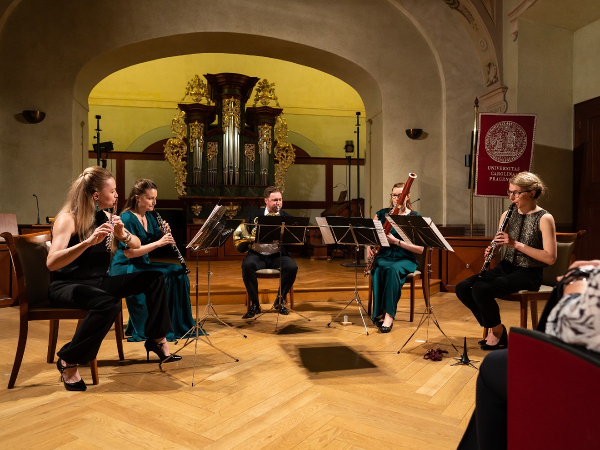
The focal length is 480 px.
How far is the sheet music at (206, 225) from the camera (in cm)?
289.1
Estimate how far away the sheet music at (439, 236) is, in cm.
308.0
